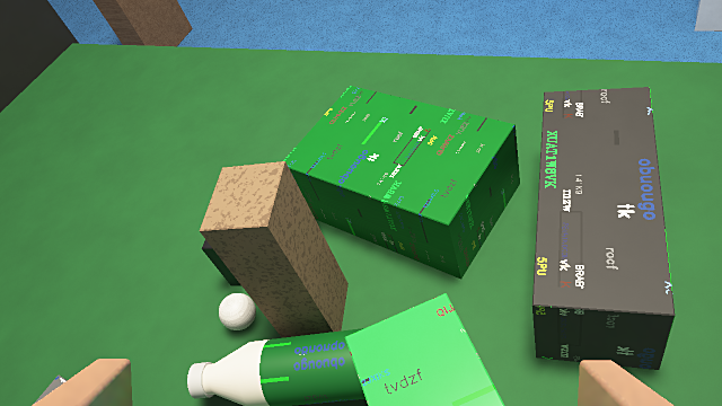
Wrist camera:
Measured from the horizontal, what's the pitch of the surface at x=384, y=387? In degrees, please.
Around 0°

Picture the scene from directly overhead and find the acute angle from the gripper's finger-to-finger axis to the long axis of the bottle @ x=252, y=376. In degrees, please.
Around 1°

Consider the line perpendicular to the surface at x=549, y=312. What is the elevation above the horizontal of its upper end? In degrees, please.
Around 0°

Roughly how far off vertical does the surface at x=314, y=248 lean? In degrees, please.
Around 0°

